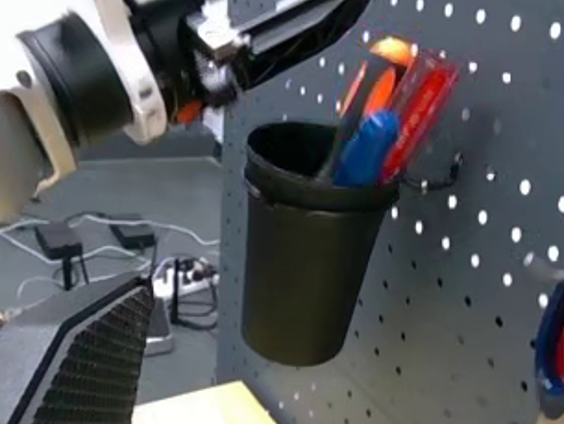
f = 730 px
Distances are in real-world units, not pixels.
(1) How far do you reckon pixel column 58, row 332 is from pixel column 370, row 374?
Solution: Approximately 40.6 cm
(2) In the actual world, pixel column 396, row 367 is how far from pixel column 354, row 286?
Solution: Approximately 9.3 cm
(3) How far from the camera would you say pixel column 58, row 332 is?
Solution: Approximately 7.9 cm
